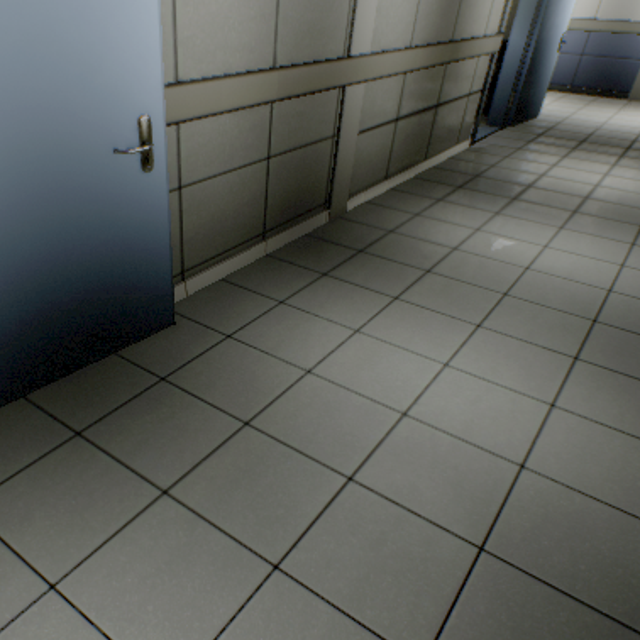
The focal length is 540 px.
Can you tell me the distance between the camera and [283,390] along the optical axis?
2517 mm

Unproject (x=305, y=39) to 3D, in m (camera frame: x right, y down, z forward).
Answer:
(-0.12, -1.66, 3.45)

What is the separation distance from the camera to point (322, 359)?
2776 millimetres

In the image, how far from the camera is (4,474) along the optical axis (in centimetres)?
185

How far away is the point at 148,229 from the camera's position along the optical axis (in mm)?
2473

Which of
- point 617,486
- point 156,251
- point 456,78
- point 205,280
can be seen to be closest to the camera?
point 617,486

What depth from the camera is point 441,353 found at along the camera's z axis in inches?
116

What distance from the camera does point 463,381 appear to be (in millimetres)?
2749

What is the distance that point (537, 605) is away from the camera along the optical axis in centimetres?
173

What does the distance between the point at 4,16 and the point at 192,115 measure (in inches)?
43.9

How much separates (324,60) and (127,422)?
2708mm

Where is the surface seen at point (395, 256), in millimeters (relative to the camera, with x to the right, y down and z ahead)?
(497, -429, 4006)

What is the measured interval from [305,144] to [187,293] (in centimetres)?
139

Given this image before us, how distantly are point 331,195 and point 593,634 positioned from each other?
11.1ft

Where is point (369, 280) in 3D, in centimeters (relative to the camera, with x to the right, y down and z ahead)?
(30, -24, 363)

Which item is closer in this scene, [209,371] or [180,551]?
[180,551]

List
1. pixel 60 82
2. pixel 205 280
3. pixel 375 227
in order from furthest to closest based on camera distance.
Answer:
pixel 375 227, pixel 205 280, pixel 60 82

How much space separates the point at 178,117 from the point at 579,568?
98.4 inches

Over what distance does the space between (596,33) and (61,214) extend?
37.1 feet

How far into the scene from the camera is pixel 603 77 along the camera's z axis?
431 inches

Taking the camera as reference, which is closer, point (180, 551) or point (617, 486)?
point (180, 551)

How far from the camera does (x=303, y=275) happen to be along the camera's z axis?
3606 millimetres
